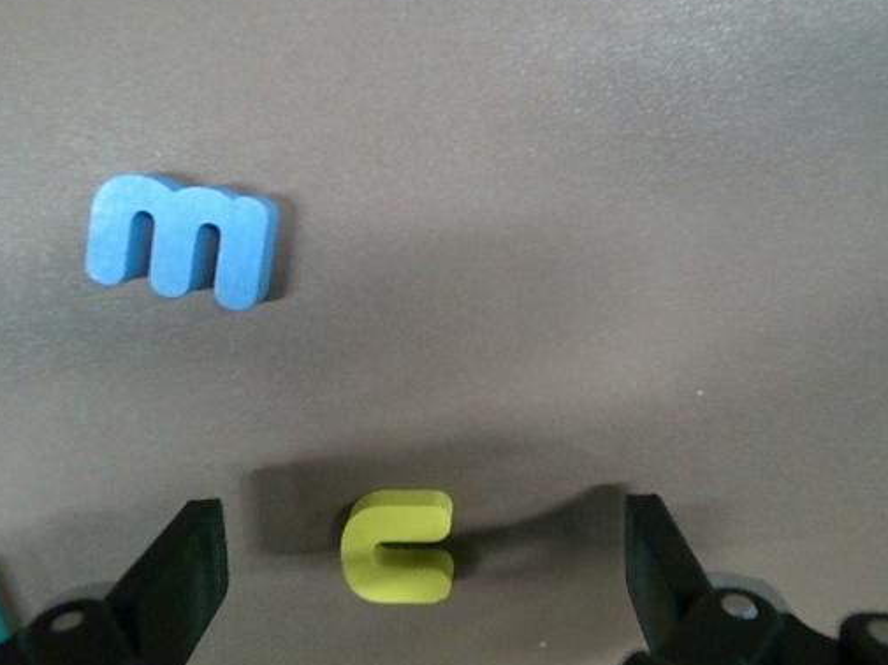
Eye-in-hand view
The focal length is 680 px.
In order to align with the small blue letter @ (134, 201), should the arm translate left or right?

Left

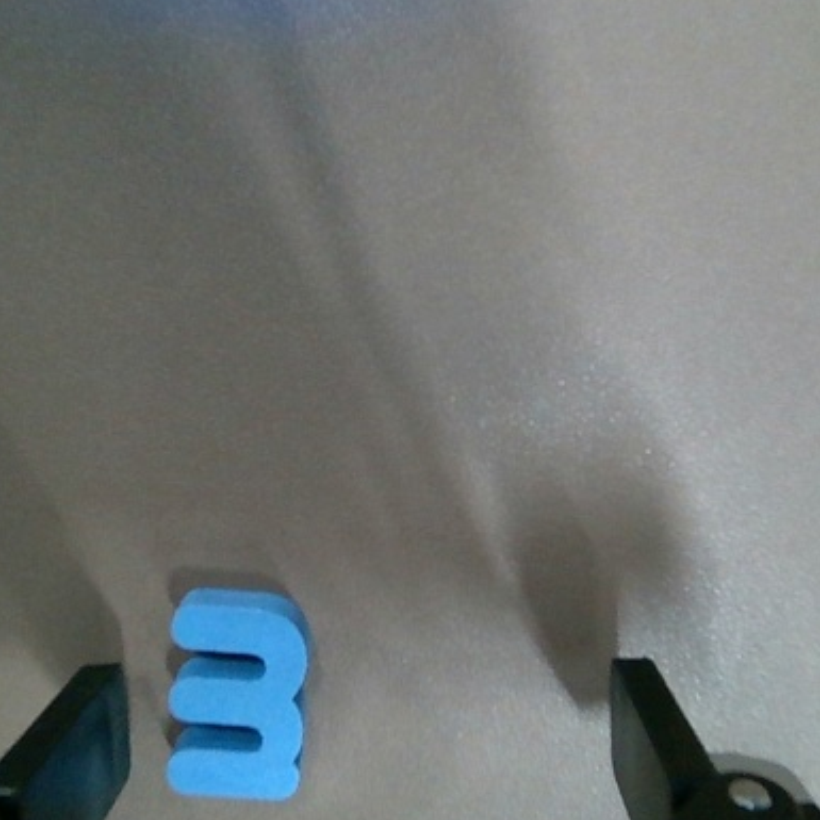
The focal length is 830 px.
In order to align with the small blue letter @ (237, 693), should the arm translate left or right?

Left

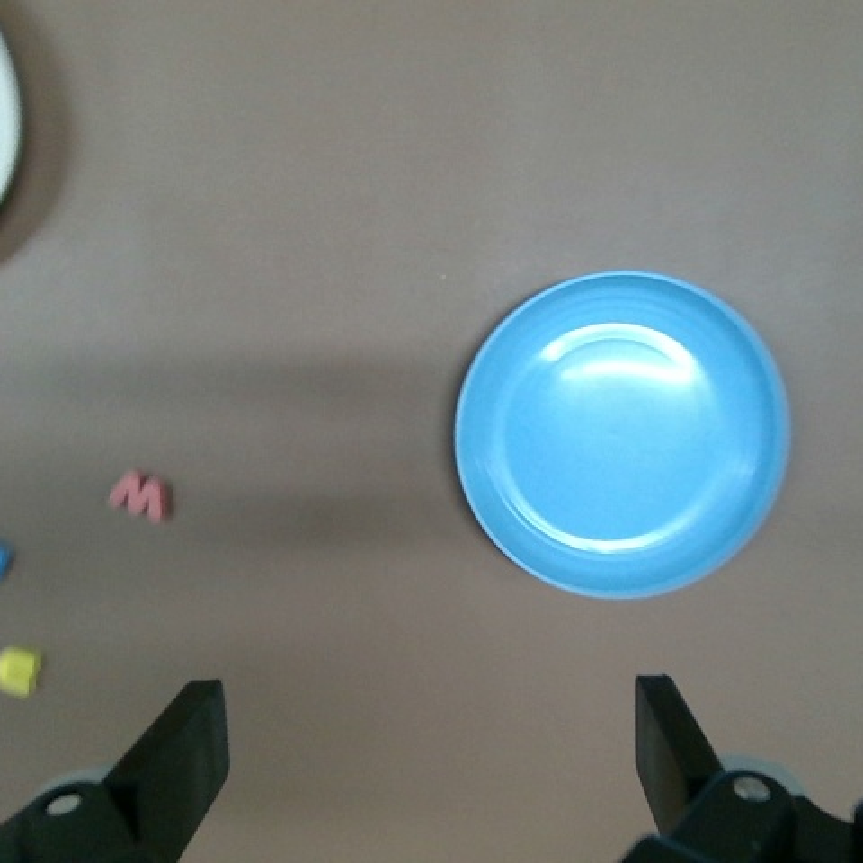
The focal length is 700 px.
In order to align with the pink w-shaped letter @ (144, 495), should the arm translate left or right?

Left

